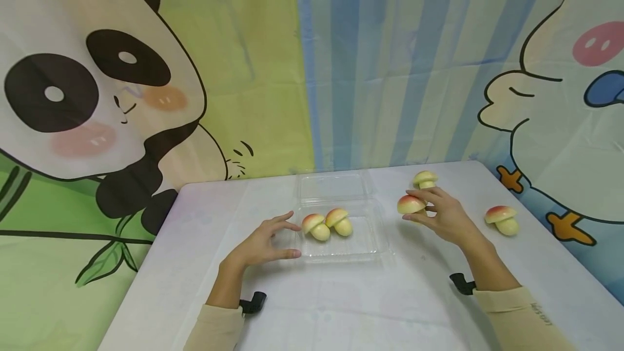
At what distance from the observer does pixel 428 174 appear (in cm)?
65.3

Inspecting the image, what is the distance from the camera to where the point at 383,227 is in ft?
1.93

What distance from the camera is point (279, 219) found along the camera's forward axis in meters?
0.53

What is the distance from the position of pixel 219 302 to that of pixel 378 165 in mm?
590

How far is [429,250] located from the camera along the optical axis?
0.54 meters

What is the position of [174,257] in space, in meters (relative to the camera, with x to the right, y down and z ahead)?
(-0.345, 0.224, 0.564)

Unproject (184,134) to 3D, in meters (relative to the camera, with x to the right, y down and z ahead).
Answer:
(-0.360, -0.129, 0.634)

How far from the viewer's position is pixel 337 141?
0.67 meters

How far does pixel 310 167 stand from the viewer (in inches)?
29.52

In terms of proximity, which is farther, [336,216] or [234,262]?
[336,216]

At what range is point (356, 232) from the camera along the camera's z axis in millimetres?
583

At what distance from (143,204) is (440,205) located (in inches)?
27.33

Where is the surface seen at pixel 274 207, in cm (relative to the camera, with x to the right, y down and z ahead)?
(-11.3, 9.8, 65.0)

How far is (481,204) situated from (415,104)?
35.0 cm

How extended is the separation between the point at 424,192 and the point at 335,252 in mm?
254

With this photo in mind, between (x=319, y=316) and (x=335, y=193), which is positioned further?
(x=335, y=193)

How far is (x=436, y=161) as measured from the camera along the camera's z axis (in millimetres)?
770

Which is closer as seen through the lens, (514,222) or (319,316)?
(319,316)

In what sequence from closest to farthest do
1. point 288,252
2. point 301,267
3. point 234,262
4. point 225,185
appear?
point 234,262 → point 288,252 → point 301,267 → point 225,185

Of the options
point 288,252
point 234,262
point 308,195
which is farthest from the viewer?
point 308,195

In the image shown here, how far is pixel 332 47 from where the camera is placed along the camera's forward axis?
479 millimetres

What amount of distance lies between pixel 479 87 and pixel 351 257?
23.23 inches

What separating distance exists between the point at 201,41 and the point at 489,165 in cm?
89.9
